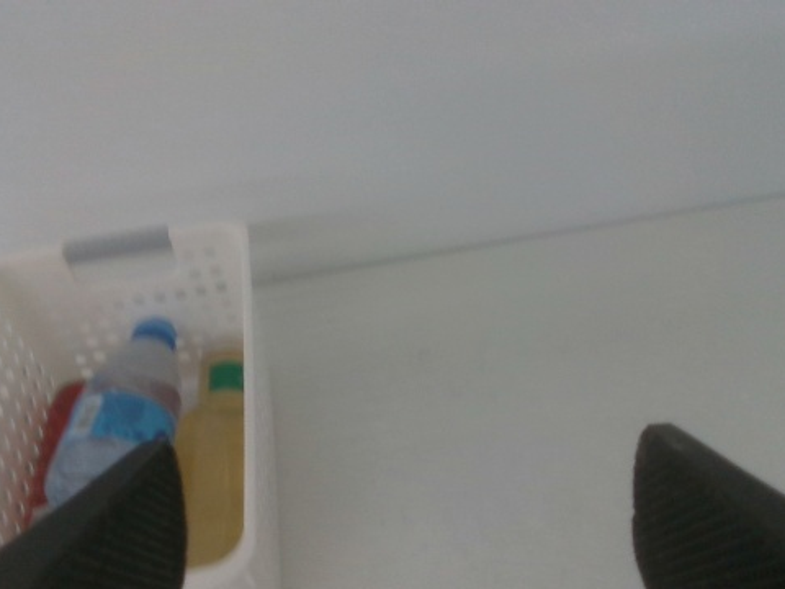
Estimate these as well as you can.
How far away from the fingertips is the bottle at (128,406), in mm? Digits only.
375
